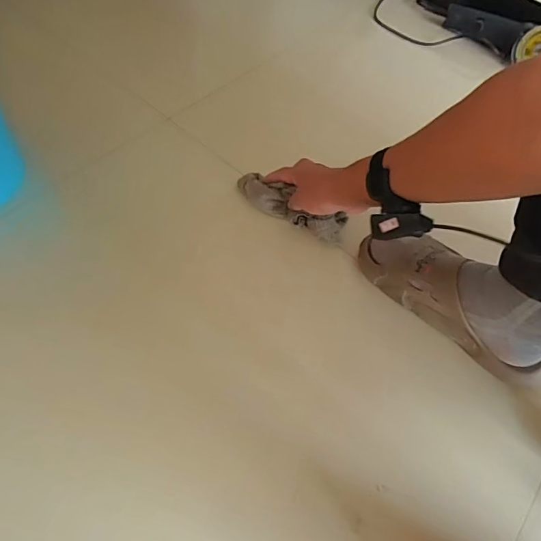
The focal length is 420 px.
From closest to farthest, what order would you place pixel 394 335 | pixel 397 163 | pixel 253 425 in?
pixel 397 163 → pixel 253 425 → pixel 394 335

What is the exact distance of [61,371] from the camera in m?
0.599

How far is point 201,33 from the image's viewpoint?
1139 mm

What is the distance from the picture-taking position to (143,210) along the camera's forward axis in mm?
655

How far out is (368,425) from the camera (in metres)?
0.551

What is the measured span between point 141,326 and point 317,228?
308 millimetres

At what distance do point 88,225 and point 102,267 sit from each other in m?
0.069

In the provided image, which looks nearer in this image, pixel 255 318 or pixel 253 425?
pixel 253 425

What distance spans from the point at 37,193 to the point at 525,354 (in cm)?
74.2

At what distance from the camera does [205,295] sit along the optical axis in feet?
2.129

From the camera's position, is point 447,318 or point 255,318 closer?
point 447,318

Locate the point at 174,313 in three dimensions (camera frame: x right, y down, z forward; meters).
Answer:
(-0.146, 0.065, 0.636)

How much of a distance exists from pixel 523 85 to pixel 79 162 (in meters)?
0.599

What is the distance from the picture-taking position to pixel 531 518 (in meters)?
0.495

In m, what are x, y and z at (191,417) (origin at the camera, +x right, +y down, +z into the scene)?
(-0.106, 0.197, 0.561)

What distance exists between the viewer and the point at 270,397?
58.0 cm

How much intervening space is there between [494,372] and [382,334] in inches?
6.23

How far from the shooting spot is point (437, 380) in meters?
0.583

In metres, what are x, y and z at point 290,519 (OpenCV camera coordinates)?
(0.023, 0.288, 0.483)

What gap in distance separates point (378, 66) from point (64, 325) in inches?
35.14

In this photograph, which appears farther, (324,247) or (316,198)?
(324,247)

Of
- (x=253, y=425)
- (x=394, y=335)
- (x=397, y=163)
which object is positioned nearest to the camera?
(x=397, y=163)

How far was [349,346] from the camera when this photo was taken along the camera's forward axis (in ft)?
2.038
